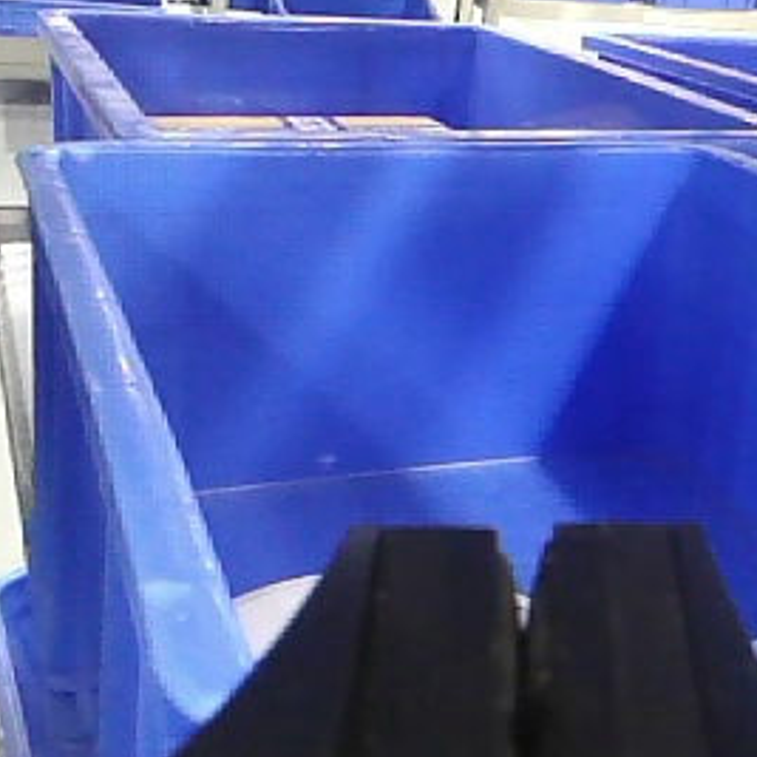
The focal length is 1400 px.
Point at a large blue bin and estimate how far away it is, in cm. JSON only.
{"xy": [333, 80], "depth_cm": 106.6}
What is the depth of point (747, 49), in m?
1.174
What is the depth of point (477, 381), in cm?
65.7
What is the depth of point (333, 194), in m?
0.604
